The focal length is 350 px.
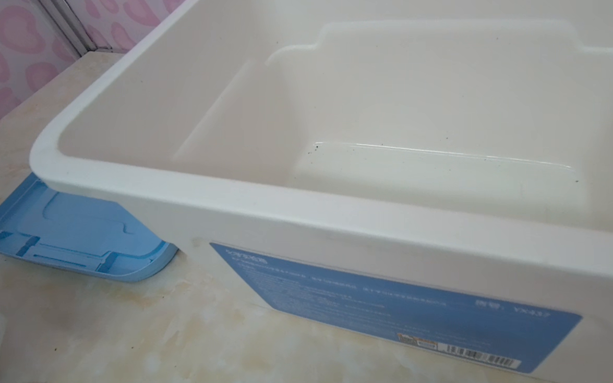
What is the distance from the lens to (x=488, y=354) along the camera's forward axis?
0.189 meters

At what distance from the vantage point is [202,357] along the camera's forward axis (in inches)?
11.14

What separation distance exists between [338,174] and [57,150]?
0.233m

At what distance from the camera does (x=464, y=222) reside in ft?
0.323

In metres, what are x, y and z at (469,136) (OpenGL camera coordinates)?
(0.156, 0.048, -0.317)

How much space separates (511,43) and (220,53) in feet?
0.721

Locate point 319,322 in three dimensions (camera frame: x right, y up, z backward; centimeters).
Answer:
(1.1, -9.7, -27.2)

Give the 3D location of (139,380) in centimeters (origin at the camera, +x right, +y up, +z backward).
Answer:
(-12.7, -13.8, -28.7)

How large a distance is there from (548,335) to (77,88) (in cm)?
72.3

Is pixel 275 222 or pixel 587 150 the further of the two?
pixel 587 150

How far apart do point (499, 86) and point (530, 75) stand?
2.4 centimetres

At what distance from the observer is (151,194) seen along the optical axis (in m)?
0.144

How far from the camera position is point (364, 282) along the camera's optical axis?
0.531ft

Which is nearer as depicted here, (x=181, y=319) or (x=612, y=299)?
(x=612, y=299)

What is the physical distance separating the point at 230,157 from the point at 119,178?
13.9cm

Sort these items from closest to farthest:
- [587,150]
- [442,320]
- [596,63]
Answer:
[442,320] < [596,63] < [587,150]

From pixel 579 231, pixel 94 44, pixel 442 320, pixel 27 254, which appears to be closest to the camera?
pixel 579 231

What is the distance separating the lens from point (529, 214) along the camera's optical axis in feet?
0.897

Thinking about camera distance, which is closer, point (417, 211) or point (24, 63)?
point (417, 211)

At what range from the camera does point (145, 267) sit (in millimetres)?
336

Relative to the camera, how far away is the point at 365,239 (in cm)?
10.9

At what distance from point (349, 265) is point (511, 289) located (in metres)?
0.065

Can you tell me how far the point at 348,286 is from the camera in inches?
6.86
